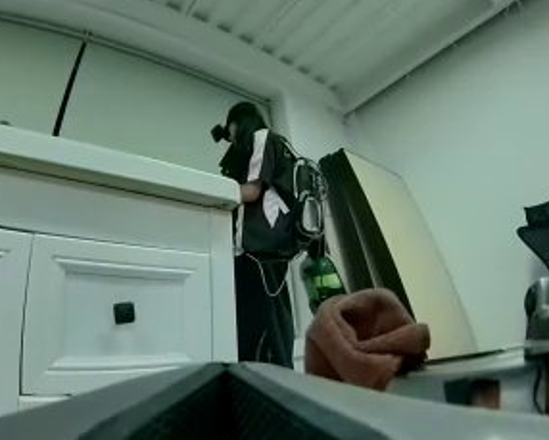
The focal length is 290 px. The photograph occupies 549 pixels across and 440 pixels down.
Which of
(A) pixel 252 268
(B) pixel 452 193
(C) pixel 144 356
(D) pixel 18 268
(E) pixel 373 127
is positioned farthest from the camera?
(E) pixel 373 127

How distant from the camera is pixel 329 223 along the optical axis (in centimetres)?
214.6

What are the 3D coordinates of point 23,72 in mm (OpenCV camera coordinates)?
(-1613, -1007, 1341)

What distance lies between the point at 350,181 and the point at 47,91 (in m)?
2.197

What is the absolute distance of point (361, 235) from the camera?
6.500 ft

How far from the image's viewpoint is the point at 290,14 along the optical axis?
84.41 inches

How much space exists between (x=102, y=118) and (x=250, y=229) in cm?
136.2

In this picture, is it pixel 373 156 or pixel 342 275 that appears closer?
pixel 342 275

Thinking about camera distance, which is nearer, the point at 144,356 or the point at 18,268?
the point at 18,268

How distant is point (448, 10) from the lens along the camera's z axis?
2126 millimetres

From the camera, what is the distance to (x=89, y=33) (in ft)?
5.641

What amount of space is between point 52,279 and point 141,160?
23.5 centimetres

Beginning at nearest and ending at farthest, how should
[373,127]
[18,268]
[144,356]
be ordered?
[18,268], [144,356], [373,127]

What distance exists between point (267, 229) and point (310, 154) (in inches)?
59.86

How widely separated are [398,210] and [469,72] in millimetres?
1467

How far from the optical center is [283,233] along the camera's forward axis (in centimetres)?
114.3

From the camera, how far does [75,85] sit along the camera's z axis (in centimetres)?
157.0

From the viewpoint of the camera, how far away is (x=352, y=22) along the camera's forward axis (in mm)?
2250

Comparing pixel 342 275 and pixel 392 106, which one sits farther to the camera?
pixel 392 106

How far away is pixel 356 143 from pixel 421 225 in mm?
1156

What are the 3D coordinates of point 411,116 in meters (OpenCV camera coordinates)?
(1.328, -0.971, 2.631)

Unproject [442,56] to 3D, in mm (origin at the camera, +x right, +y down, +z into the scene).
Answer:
(1649, -1522, 2443)

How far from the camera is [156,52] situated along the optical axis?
6.694 ft
